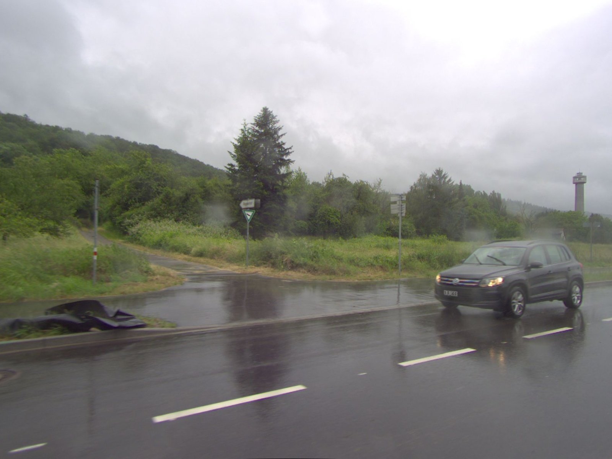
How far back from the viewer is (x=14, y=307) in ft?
27.3

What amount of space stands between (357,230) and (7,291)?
192 ft

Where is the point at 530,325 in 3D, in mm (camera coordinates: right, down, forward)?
(5017, 2062, 8588)

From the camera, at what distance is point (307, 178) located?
75.8 metres

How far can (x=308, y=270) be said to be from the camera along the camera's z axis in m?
16.0

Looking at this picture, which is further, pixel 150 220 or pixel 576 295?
pixel 150 220

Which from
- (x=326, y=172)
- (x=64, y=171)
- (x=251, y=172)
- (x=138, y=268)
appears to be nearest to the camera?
(x=138, y=268)

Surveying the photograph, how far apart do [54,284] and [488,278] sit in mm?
10226

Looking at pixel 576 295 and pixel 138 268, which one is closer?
pixel 576 295

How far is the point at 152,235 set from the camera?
33.1 metres

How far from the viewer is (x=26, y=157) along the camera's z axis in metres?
26.1

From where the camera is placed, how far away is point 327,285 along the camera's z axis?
15.5 meters

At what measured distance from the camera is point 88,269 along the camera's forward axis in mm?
10412

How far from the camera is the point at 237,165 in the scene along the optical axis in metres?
46.6

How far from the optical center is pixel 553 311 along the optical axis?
8.99 m

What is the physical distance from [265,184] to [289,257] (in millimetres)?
35113

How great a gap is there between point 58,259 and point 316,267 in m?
9.32

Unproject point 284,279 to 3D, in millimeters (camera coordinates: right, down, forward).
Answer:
(-778, 1690, 13365)

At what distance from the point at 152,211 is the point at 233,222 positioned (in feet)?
33.7

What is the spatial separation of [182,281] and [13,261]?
14.2 ft

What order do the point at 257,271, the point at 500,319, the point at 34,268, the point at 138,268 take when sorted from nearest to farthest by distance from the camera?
the point at 500,319, the point at 34,268, the point at 138,268, the point at 257,271

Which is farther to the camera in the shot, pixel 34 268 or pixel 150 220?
pixel 150 220

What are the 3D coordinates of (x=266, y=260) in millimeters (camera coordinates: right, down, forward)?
(-1792, 1358, 17006)
